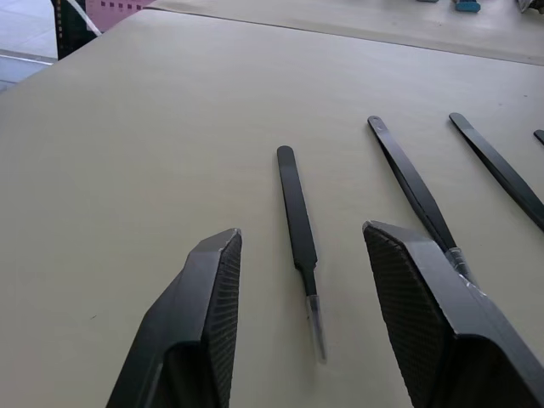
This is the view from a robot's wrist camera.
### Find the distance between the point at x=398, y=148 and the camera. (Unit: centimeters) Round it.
~17 cm

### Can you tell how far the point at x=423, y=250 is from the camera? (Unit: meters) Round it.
~0.07 m

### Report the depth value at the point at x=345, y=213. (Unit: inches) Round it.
~6 in

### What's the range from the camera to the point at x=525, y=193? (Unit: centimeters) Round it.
~15 cm

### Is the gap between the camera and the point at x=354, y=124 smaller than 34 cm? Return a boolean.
True

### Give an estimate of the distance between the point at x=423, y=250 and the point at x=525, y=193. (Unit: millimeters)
~119 mm

